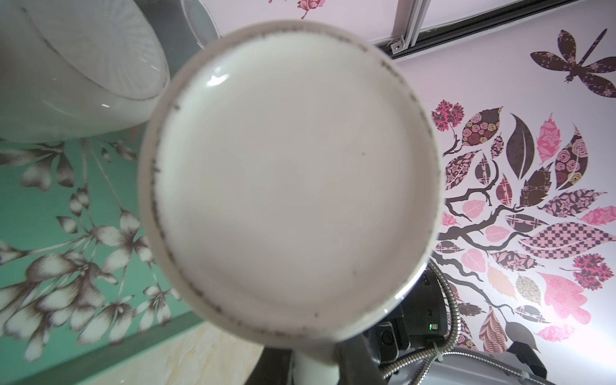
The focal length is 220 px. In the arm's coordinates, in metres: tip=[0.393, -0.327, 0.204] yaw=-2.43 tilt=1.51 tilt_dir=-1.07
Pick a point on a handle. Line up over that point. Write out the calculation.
Handle: pixel (316, 368)
Going straight down, the gripper lands at: (19, 350)
Gap right in the image ≈ -0.012 m, ignoring height (the point only appears right of the landing spot because of the viewpoint)
Gap up in the image ≈ -0.023 m
Image right, in the arm's axes = (cos(yaw), sin(yaw)) = (cos(-2.43), sin(-2.43)) = (-0.757, -0.653)
Image up, in the arm's axes = (-sin(yaw), cos(yaw)) = (0.653, -0.757)
Move = gap right × image right + gap up × image up = -0.012 × (-0.757, -0.653) + (-0.023) × (0.653, -0.757) = (-0.006, 0.025) m
Target = tip + move = (0.393, -0.327) + (-0.006, 0.025) = (0.387, -0.302) m
Length of the move = √((-0.006)² + 0.025²) = 0.026 m
Lined up already (within 0.02 m)? 0.026 ≥ 0.02, so no
